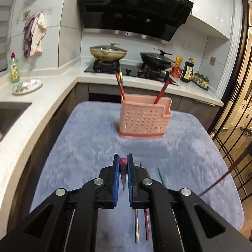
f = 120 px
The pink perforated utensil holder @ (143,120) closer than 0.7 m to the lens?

Yep.

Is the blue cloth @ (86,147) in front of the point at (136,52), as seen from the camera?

Yep.

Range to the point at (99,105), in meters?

Approximately 0.614 m.

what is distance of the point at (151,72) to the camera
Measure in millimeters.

Approximately 1030 mm.

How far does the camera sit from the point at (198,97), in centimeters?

Approximately 89.8 cm.

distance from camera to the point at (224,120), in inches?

Approximately 38.3 in.

